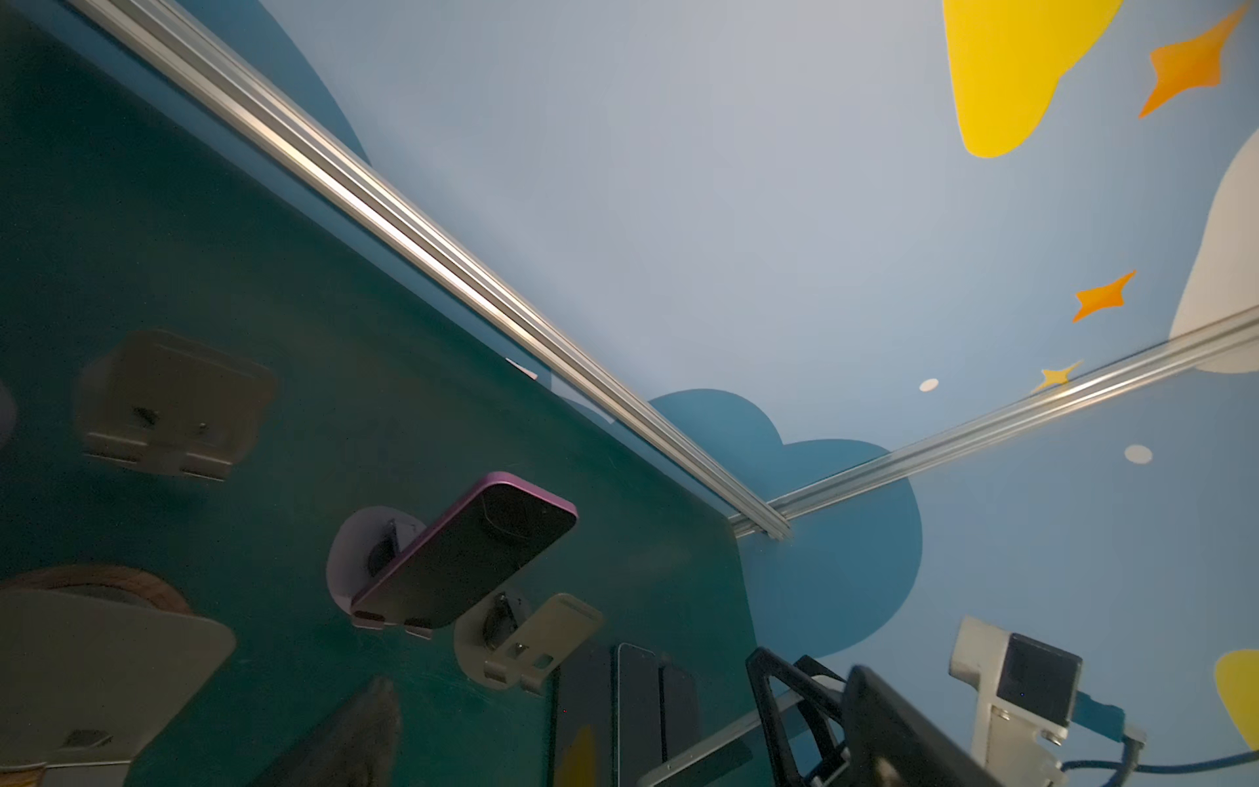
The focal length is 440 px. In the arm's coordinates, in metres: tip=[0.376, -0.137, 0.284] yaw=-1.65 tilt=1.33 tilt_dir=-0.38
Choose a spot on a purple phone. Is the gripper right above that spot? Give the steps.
Purple phone: pixel (509, 517)
Going straight down, the gripper lands: below the image
Gap right in the image ≈ 0.045 m
Gap up in the image ≈ 0.109 m
Image right, in the arm's axes = (cos(yaw), sin(yaw)) = (cos(-1.65), sin(-1.65)) = (-0.079, -0.997)
Image up, in the arm's axes = (-sin(yaw), cos(yaw)) = (0.997, -0.079)
Move = gap right × image right + gap up × image up = 0.045 × (-0.079, -0.997) + 0.109 × (0.997, -0.079) = (0.105, -0.053) m
Goal = tip + move = (0.376, -0.137) + (0.105, -0.053) = (0.481, -0.190) m
Length of the move = √(0.105² + (-0.053)²) = 0.118 m
Lined up (within 0.02 m)? 0.118 ≥ 0.02, so no
